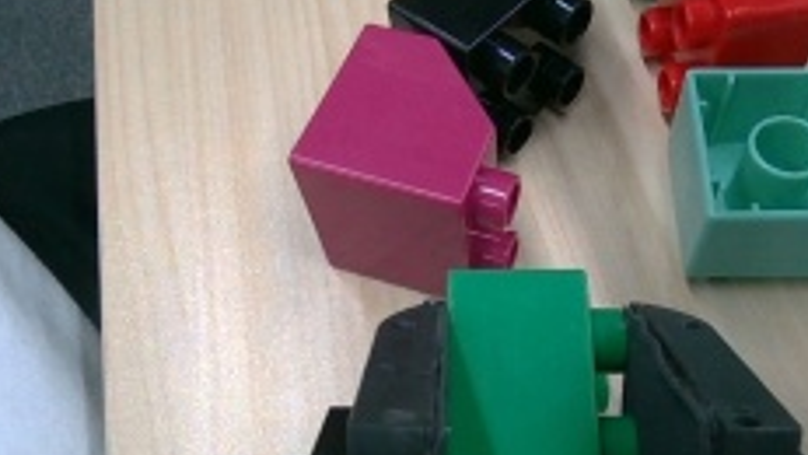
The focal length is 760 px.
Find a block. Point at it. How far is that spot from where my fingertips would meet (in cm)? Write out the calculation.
Where the fingertips would meet: at (530, 358), depth ~ 11.2 cm
Block: at (407, 194), depth ~ 11.4 cm
Forward = object depth - fingertip depth = 11.4 - 11.2 = 0.2 cm
Right of the fingertips ~ -1.8 cm
Down from the fingertips ~ -2.4 cm
Distance = sqrt(forward**2 + right**2 + down**2) = sqrt(0.2**2 + (-1.8)**2 + (-2.4)**2) = 3.0 cm
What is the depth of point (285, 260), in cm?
14.5
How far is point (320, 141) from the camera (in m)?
0.118
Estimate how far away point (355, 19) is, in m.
0.174
